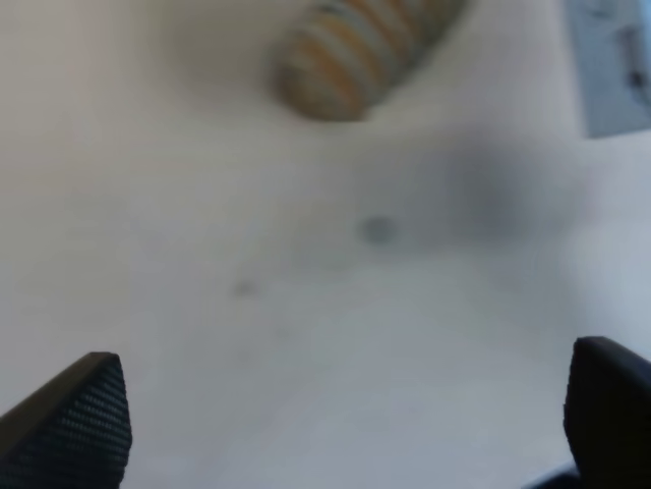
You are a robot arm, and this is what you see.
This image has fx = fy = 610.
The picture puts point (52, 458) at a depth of 9.3 centimeters.
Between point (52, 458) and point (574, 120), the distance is 30.3 centimeters.
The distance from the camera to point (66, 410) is 9.7 centimeters.
